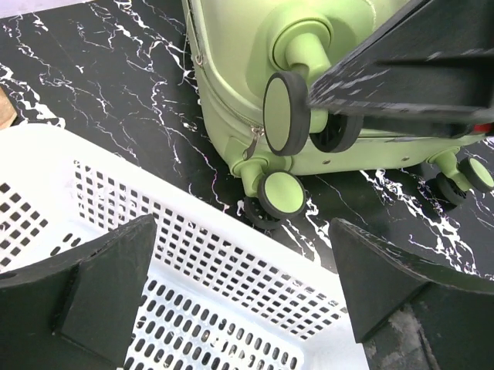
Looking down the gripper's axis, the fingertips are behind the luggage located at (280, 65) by 4.7in.
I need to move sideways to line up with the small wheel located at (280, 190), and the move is 1.4in right.
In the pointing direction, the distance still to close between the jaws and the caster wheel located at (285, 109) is 2.8in.
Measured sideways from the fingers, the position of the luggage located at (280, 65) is 0.9in right.
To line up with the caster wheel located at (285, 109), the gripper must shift right.
